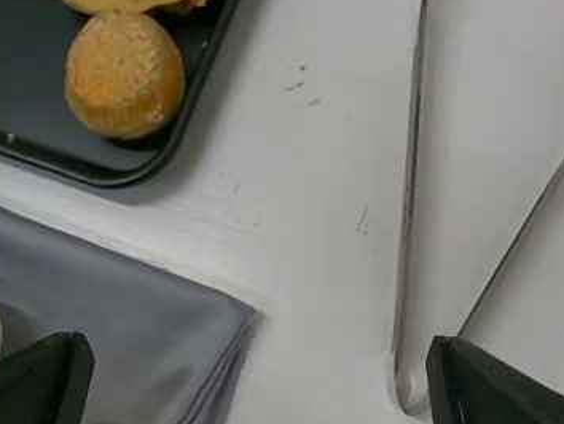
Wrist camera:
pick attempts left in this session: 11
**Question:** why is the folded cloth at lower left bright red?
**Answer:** The folded cloth isn't red, it's grey.

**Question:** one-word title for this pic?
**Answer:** Tabletop

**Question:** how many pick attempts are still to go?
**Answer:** 11 attempts

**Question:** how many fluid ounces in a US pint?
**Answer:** 16 US fluid ounces

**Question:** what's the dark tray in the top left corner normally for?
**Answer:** It's normally used for holding or carrying food and other items.

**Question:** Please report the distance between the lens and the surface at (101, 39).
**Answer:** approx. 332 millimetres

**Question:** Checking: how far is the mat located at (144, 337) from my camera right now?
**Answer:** approx. 315 millimetres

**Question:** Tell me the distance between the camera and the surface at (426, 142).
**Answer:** approx. 345 millimetres

